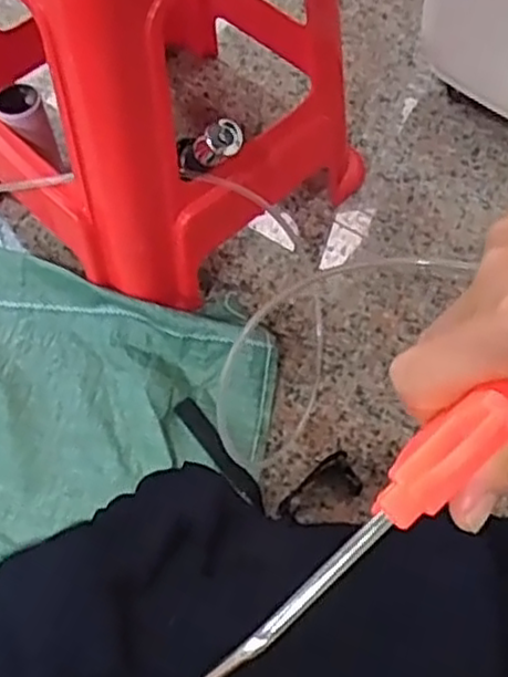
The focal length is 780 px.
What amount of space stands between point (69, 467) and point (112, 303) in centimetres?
20.1

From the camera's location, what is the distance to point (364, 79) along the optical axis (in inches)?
45.85

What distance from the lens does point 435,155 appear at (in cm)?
109.8

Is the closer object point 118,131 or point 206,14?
point 118,131

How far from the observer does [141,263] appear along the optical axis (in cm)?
88.1

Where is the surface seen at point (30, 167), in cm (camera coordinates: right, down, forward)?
(-25.8, -19.7, 87.6)

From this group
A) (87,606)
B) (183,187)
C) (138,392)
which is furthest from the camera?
(138,392)

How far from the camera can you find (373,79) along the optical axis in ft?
3.812

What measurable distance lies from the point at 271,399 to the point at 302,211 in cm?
28.7

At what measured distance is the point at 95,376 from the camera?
940 mm

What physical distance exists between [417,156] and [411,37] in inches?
9.13

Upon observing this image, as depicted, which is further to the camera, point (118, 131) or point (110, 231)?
point (110, 231)

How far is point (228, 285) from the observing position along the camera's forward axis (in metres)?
0.999

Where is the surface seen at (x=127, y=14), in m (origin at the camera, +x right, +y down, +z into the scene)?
(-0.106, -0.272, 0.635)

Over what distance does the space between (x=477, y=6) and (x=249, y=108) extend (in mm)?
354

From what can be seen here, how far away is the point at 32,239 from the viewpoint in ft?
3.419

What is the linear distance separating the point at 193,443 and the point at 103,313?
19.9 centimetres

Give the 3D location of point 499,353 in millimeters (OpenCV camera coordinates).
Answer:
(76, 4, 252)

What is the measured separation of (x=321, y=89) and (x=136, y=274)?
0.313 m

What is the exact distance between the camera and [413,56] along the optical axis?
1185mm

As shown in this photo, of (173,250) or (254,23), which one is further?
(254,23)

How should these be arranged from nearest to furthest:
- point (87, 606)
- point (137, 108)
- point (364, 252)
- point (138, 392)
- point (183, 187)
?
point (87, 606) < point (137, 108) < point (183, 187) < point (138, 392) < point (364, 252)

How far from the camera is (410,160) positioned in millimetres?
1099
